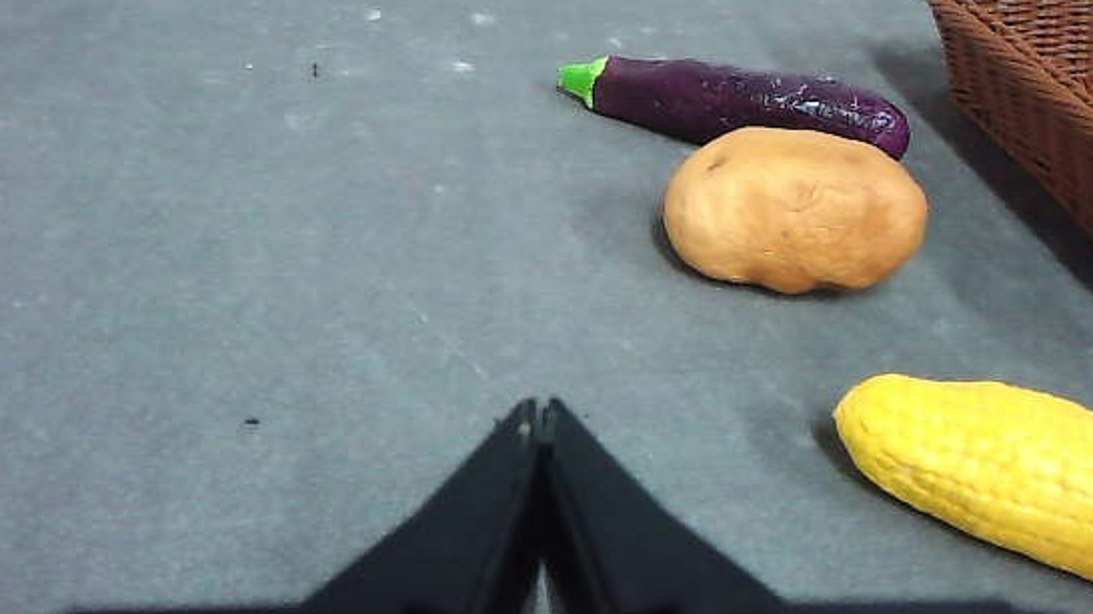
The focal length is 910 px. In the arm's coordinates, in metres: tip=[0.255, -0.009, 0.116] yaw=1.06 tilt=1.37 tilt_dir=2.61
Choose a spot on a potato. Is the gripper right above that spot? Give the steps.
Potato: pixel (795, 211)
Spot straight below the gripper: below the picture
Error right in the picture: about 0.096 m
Error up in the picture: about 0.178 m
Picture right, in the arm's axes = (cos(yaw), sin(yaw)) = (cos(1.06), sin(1.06)) = (0.489, 0.872)
Picture up, in the arm's axes = (-sin(yaw), cos(yaw)) = (-0.872, 0.489)
Move = error right * picture right + error up * picture up = 0.096 * (0.489, 0.872) + 0.178 * (-0.872, 0.489) = (-0.108, 0.171) m
Goal = tip + move = (0.255, -0.009) + (-0.108, 0.171) = (0.147, 0.162) m
Distance to move = sqrt((-0.108)^2 + 0.171^2) = 0.202 m
Lined up (within 0.02 m)? 0.202 >= 0.02, so no
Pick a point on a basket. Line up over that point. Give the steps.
Basket: pixel (1069, 105)
Spot straight below the gripper: below the picture
Error right in the picture: about 0.222 m
Error up in the picture: about 0.247 m
Picture right, in the arm's axes = (cos(yaw), sin(yaw)) = (cos(1.06), sin(1.06)) = (0.489, 0.872)
Picture up, in the arm's axes = (-sin(yaw), cos(yaw)) = (-0.872, 0.489)
Move = error right * picture right + error up * picture up = 0.222 * (0.489, 0.872) + 0.247 * (-0.872, 0.489) = (-0.107, 0.314) m
Goal = tip + move = (0.255, -0.009) + (-0.107, 0.314) = (0.148, 0.305) m
Distance to move = sqrt((-0.107)^2 + 0.314^2) = 0.332 m
Already lined up (within 0.02 m)? 0.332 >= 0.02, so no
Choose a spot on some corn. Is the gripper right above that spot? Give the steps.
Corn: pixel (1015, 477)
Spot straight below the gripper: below the picture
Error right in the picture: about 0.131 m
Error up in the picture: about 0.070 m
Picture right, in the arm's axes = (cos(yaw), sin(yaw)) = (cos(1.06), sin(1.06)) = (0.489, 0.872)
Picture up, in the arm's axes = (-sin(yaw), cos(yaw)) = (-0.872, 0.489)
Move = error right * picture right + error up * picture up = 0.131 * (0.489, 0.872) + 0.070 * (-0.872, 0.489) = (0.003, 0.148) m
Goal = tip + move = (0.255, -0.009) + (0.003, 0.148) = (0.258, 0.139) m
Distance to move = sqrt(0.003^2 + 0.148^2) = 0.148 m
Lined up (within 0.02 m)? 0.148 >= 0.02, so no
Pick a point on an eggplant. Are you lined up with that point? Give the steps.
Eggplant: pixel (735, 101)
Spot straight below the gripper: below the picture
Error right in the picture: about 0.099 m
Error up in the picture: about 0.294 m
Picture right, in the arm's axes = (cos(yaw), sin(yaw)) = (cos(1.06), sin(1.06)) = (0.489, 0.872)
Picture up, in the arm's axes = (-sin(yaw), cos(yaw)) = (-0.872, 0.489)
Move = error right * picture right + error up * picture up = 0.099 * (0.489, 0.872) + 0.294 * (-0.872, 0.489) = (-0.208, 0.230) m
Goal = tip + move = (0.255, -0.009) + (-0.208, 0.230) = (0.047, 0.221) m
Distance to move = sqrt((-0.208)^2 + 0.230^2) = 0.310 m
Lined up (within 0.02 m)? 0.310 >= 0.02, so no
